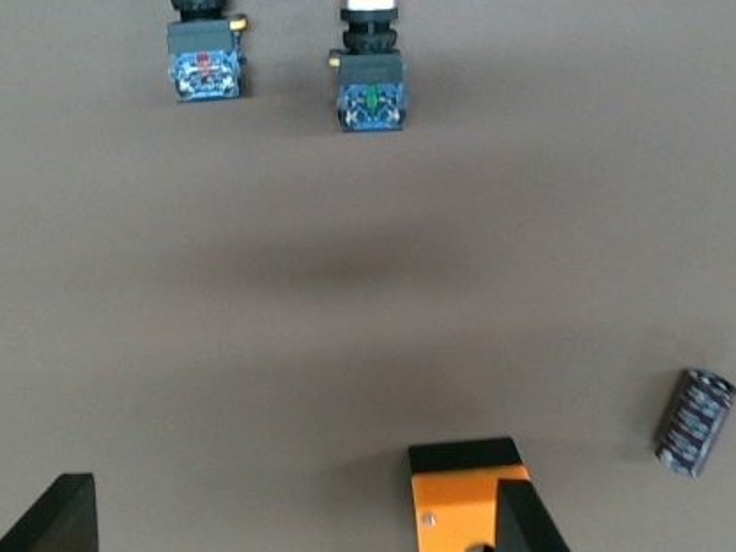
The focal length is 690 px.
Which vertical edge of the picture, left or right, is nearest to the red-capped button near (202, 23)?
left
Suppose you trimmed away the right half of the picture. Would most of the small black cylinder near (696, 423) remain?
no
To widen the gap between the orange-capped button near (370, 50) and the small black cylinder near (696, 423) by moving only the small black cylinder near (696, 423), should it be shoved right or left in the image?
right
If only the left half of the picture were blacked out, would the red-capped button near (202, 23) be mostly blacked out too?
yes
